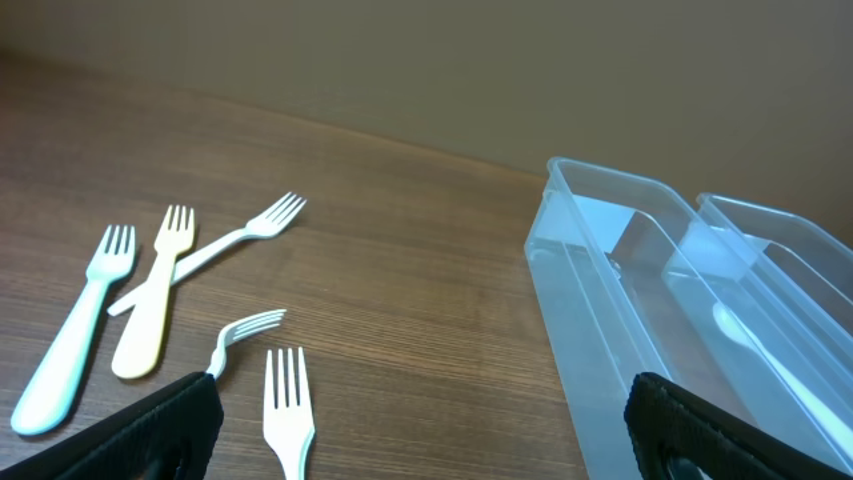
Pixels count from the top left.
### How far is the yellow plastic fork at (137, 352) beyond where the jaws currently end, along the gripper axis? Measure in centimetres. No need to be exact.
~12 centimetres

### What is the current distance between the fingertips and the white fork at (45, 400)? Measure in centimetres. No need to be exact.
~23 centimetres

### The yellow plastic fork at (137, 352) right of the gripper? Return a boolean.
false

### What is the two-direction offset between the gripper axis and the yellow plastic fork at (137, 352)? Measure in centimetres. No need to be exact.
left by 17 centimetres; down by 10 centimetres

